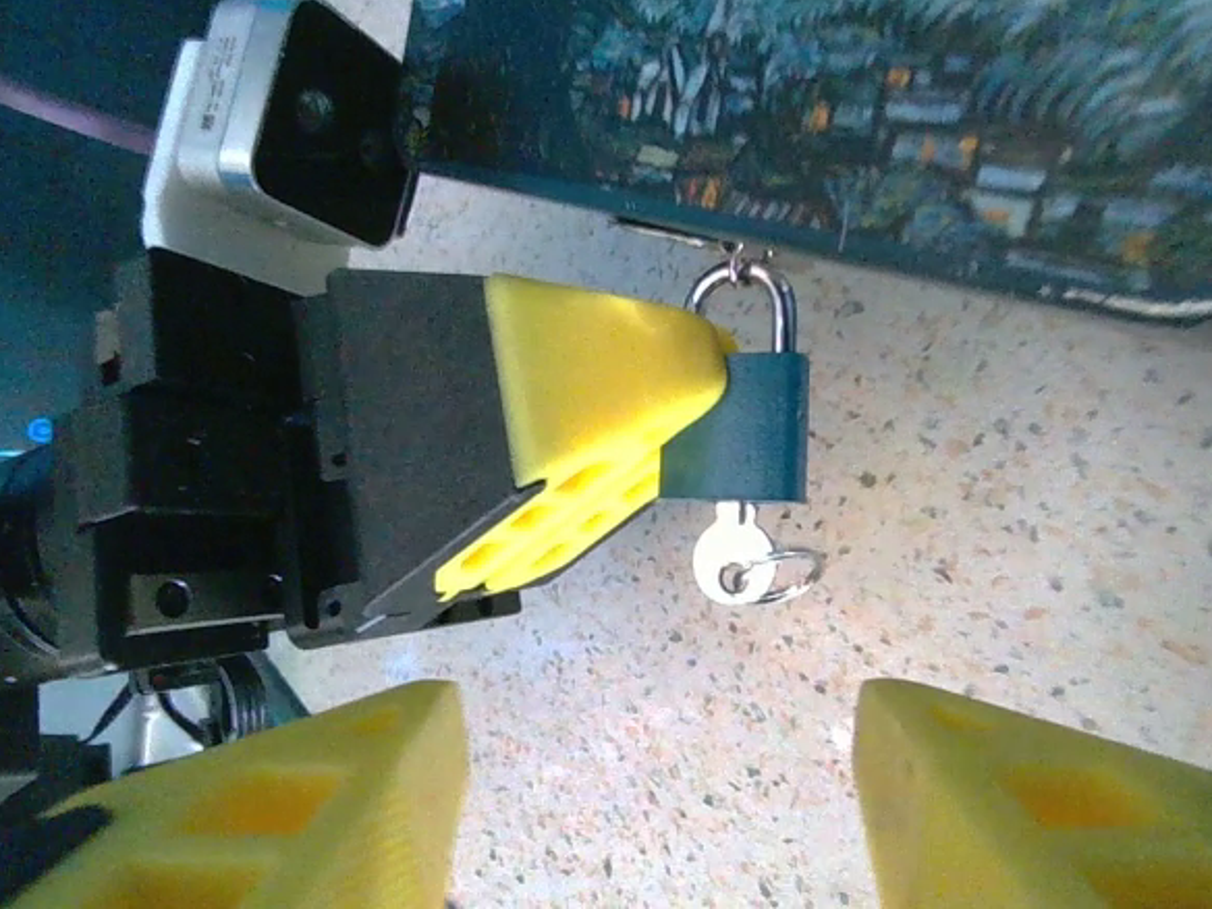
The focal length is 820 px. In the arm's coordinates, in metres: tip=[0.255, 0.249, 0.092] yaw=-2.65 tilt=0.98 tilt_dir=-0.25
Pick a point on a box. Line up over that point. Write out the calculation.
Box: pixel (914, 81)
Spot straight below the gripper: (993, 646)
Error right in the picture ~ 0.034 m (as if seen from straight overhead; perspective puts the point's pixel left of the landing spot)
Error up in the picture ~ 0.067 m
Picture right, in the arm's axes = (cos(yaw), sin(yaw)) = (cos(-2.65), sin(-2.65)) = (-0.882, -0.472)
Picture up, in the arm's axes = (-sin(yaw), cos(yaw)) = (0.472, -0.882)
Move = error right * picture right + error up * picture up = 0.034 * (-0.882, -0.472) + 0.067 * (0.472, -0.882) = (0.002, -0.075) m
New position = tip + move = (0.255, 0.249) + (0.002, -0.075) = (0.257, 0.174) m
Distance to move = sqrt(0.002**2 + (-0.075)**2) = 0.075 m
Lined up before moving (within 0.02 m)? 0.075 >= 0.02, so no
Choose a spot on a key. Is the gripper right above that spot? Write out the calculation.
Key: pixel (727, 555)
Spot straight below the gripper: (993, 646)
Error right in the picture ~ -0.024 m
Error up in the picture ~ 0.017 m
Picture right, in the arm's axes = (cos(yaw), sin(yaw)) = (cos(-2.65), sin(-2.65)) = (-0.882, -0.472)
Picture up, in the arm's axes = (-sin(yaw), cos(yaw)) = (0.472, -0.882)
Move = error right * picture right + error up * picture up = -0.024 * (-0.882, -0.472) + 0.017 * (0.472, -0.882) = (0.029, -0.004) m
New position = tip + move = (0.255, 0.249) + (0.029, -0.004) = (0.284, 0.245) m
Distance to move = sqrt(0.029**2 + (-0.004)**2) = 0.029 m
Lined up (within 0.02 m)? 0.029 >= 0.02, so no
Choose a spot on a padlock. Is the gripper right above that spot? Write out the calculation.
Padlock: pixel (752, 434)
Spot straight below the gripper: (993, 646)
Error right in the picture ~ -0.014 m
Error up in the picture ~ 0.037 m
Picture right, in the arm's axes = (cos(yaw), sin(yaw)) = (cos(-2.65), sin(-2.65)) = (-0.882, -0.472)
Picture up, in the arm's axes = (-sin(yaw), cos(yaw)) = (0.472, -0.882)
Move = error right * picture right + error up * picture up = -0.014 * (-0.882, -0.472) + 0.037 * (0.472, -0.882) = (0.030, -0.026) m
New position = tip + move = (0.255, 0.249) + (0.030, -0.026) = (0.285, 0.223) m
Distance to move = sqrt(0.030**2 + (-0.026)**2) = 0.040 m
Lined up (within 0.02 m)? 0.040 >= 0.02, so no
